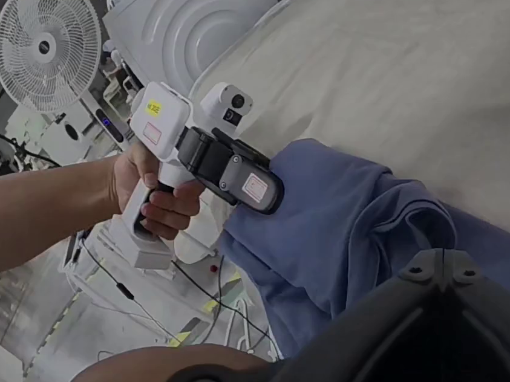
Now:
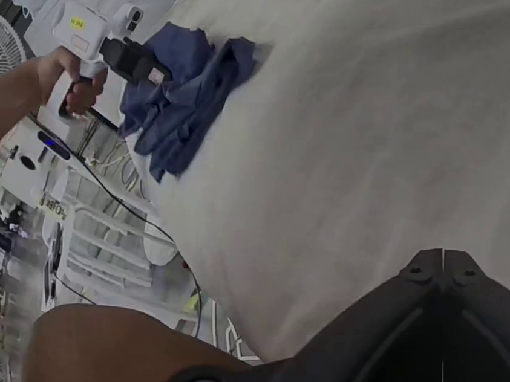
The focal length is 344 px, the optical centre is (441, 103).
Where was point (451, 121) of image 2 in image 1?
out of view
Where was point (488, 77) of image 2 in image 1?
out of view
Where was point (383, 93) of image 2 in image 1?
[462, 152]
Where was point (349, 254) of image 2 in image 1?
hidden
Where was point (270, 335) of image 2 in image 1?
hidden
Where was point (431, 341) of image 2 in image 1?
on the gripper
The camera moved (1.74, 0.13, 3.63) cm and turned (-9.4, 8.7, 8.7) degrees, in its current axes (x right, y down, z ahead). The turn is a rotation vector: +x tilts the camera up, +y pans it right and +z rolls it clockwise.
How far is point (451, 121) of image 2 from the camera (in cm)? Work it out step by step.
In image 1: out of view, so can't triangulate
Estimated depth ≈ 19.9 cm
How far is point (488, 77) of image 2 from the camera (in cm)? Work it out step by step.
In image 1: out of view, so can't triangulate
Estimated depth ≈ 20.7 cm
